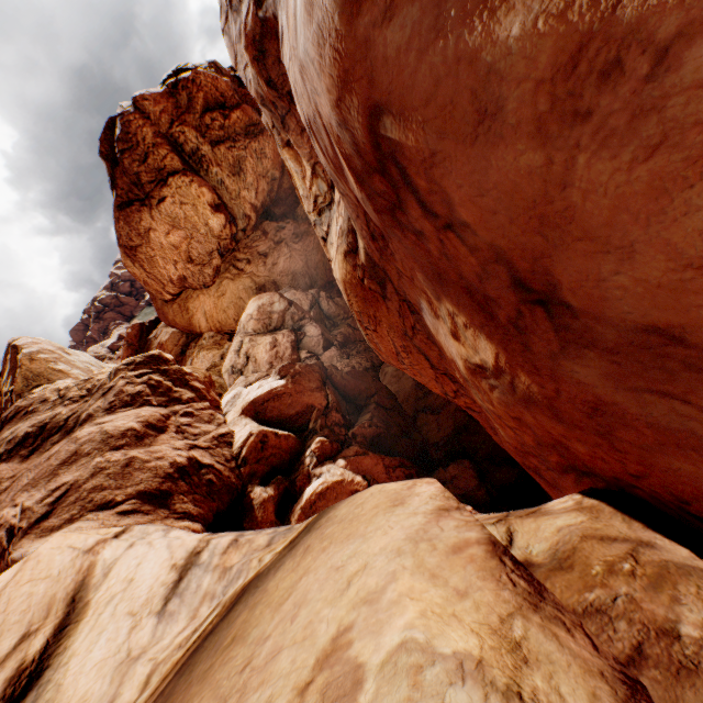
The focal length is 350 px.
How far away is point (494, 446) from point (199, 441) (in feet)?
57.2

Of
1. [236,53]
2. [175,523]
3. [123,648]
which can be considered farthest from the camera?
[175,523]

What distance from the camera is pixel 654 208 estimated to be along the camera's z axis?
247 centimetres

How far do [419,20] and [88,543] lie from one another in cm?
750

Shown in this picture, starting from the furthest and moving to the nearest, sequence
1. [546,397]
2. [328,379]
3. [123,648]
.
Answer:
[328,379], [546,397], [123,648]

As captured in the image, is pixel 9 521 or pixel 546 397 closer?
pixel 546 397

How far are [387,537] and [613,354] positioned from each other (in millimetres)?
3174

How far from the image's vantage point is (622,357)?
381cm

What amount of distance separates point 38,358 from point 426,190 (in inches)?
1592

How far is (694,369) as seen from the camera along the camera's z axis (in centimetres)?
326

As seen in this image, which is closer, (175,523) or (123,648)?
(123,648)

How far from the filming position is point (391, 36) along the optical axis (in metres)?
3.39

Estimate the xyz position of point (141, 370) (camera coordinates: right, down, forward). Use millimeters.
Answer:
(-13203, 1207, 22062)

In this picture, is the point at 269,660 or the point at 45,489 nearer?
the point at 269,660

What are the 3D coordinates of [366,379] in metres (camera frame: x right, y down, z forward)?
(1.08, 2.05, 25.67)

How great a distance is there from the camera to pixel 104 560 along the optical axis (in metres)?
4.84

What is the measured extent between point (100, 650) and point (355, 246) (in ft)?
31.8

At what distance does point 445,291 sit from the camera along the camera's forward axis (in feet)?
22.2

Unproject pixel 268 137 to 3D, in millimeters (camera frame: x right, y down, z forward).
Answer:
(-7292, -18785, 30906)

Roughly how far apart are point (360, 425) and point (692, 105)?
66.1 ft

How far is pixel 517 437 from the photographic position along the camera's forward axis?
754 centimetres

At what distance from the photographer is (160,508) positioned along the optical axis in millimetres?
14898

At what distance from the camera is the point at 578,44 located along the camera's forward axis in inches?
91.0
